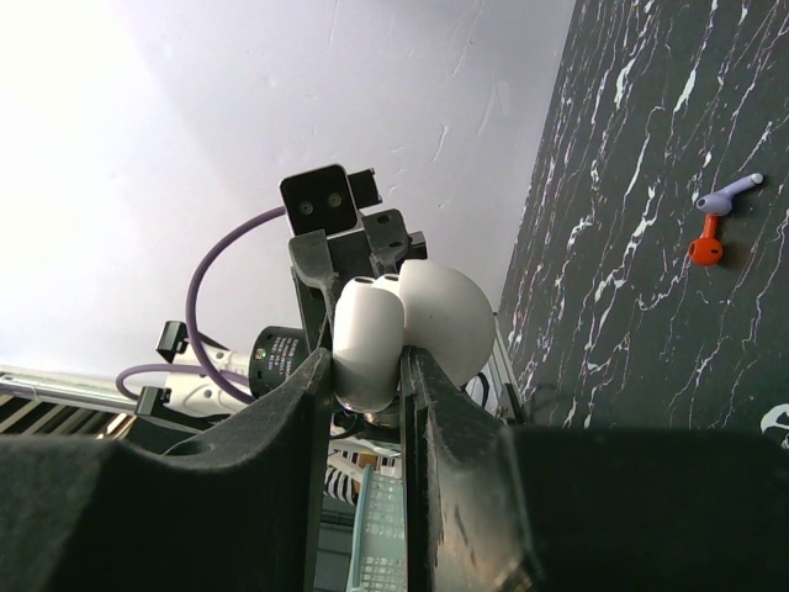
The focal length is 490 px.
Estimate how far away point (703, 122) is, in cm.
30.0
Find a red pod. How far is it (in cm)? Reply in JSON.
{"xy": [705, 249], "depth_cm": 26.0}
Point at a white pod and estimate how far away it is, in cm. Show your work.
Pixel: (367, 317)
Edges: (333, 345), (402, 345)
Apparent size = 402 - 333 = 69 px
Actual size ≈ 1.9 cm
Distance = focal length · actual size / apparent size = 490 · 1.9 / 69 = 13.5 cm
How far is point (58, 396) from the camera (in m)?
0.928
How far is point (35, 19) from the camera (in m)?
0.711
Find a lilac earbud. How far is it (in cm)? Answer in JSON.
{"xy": [716, 204], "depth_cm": 25.8}
